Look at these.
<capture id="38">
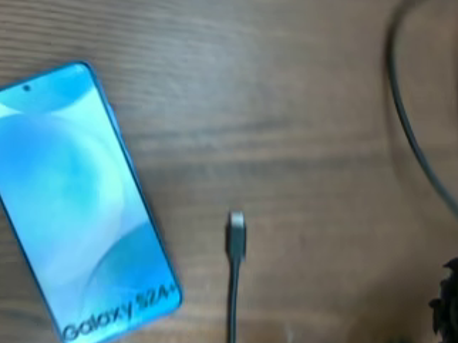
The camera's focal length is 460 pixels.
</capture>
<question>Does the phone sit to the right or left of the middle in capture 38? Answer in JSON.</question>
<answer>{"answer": "left"}</answer>
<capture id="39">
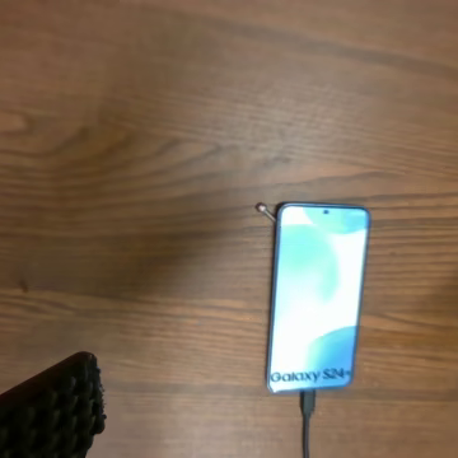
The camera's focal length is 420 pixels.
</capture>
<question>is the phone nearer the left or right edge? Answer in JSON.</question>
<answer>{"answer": "right"}</answer>
